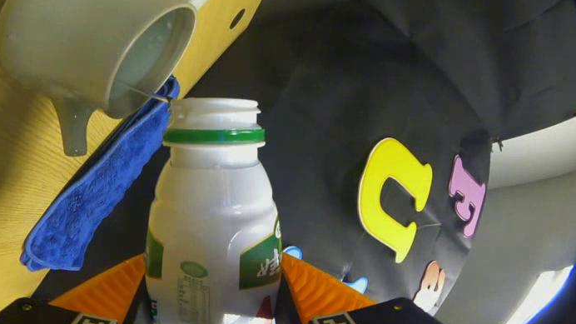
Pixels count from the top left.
Question: How much distance lies between pixel (389,188) and pixel (276,12), point to point in centimetres? A rough figure will do.
Answer: 55 cm

Question: please estimate depth for pixel (177,247)
Measure in centimetres. A rough figure will do.
Answer: 8 cm

Question: Out of pixel (194,203) and pixel (340,127), which is closer in?
Answer: pixel (194,203)

Question: what depth is pixel (389,188) at
Measure in centimetres. A rough figure will do.
Answer: 63 cm

Question: Which of pixel (276,12) and pixel (338,289) is the camera farther from?
Answer: pixel (276,12)

